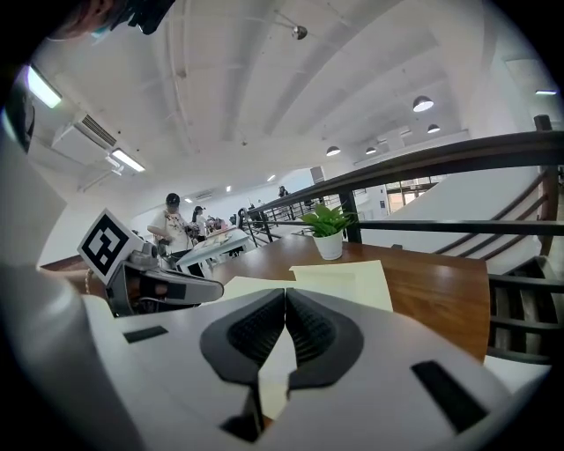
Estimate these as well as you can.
### Find any paper and give the pixel. Don't guess: give none if it isn't shown.
(348,280)

